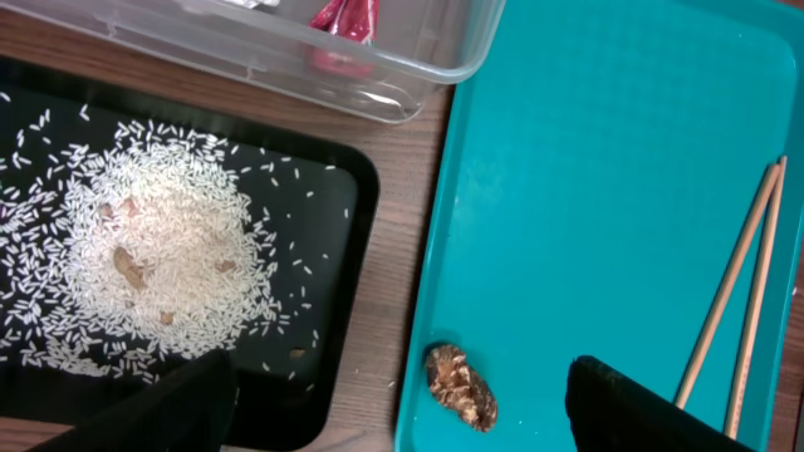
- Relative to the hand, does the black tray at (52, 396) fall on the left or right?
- left
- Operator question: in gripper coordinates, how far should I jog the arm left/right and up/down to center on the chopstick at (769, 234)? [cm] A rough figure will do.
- 30 cm right, then 8 cm down
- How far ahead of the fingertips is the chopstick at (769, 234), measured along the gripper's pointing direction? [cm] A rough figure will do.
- 23 cm
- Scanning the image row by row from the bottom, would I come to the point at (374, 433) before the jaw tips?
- yes
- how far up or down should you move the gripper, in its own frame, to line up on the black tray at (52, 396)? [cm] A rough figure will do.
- 13 cm down
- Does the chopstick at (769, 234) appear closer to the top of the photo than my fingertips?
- yes
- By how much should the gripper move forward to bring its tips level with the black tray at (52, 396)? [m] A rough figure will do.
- 0.10 m
